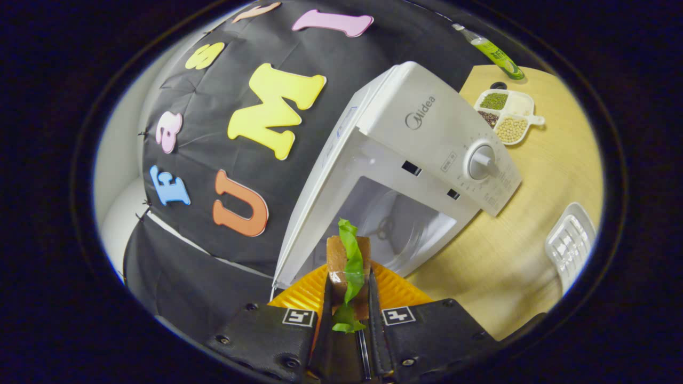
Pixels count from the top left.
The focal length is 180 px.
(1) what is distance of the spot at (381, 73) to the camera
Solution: Approx. 403 mm
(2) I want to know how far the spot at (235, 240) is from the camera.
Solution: Approx. 755 mm
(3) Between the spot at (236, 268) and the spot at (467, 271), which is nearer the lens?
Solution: The spot at (467, 271)
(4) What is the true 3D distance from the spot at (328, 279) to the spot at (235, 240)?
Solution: Approx. 889 mm
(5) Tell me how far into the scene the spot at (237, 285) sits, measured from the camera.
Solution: Approx. 658 mm
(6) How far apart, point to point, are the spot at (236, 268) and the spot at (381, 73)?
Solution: Approx. 1269 mm
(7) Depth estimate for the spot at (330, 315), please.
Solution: Approx. 70 mm
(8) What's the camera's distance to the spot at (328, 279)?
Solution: Approx. 109 mm
